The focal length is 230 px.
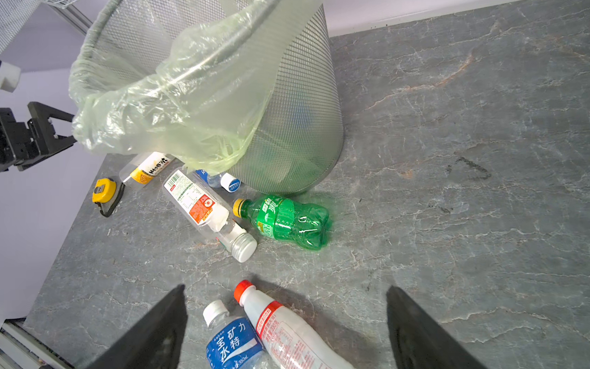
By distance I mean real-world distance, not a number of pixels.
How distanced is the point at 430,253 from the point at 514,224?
0.10 metres

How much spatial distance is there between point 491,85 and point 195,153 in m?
0.43

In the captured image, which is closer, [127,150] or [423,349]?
[423,349]

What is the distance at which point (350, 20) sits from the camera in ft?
1.60

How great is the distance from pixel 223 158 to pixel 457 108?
35.8 centimetres

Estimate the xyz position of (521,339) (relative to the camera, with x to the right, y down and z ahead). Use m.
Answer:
(0.236, 0.150, 0.267)

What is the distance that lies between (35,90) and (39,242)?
14.15 inches

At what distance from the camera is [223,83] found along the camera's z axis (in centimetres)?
15.6

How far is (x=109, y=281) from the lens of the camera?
486 millimetres

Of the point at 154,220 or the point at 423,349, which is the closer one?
the point at 423,349

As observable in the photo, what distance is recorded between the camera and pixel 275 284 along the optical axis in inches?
14.54

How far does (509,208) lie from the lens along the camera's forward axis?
30.6 cm

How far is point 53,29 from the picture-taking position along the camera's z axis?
1.866 ft

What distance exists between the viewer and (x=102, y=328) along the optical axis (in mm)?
451

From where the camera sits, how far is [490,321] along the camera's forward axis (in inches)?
10.96

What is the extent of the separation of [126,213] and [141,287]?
0.18 m

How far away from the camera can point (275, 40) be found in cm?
16.3

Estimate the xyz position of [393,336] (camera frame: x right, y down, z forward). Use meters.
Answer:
(0.038, 0.055, 0.097)

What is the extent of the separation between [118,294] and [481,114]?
2.321 feet

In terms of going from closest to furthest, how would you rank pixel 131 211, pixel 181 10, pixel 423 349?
pixel 423 349 → pixel 181 10 → pixel 131 211

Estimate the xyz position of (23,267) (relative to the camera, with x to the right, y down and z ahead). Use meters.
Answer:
(-0.656, 0.185, 0.543)

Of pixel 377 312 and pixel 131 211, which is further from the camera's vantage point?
pixel 131 211

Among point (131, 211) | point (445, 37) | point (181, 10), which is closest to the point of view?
point (181, 10)
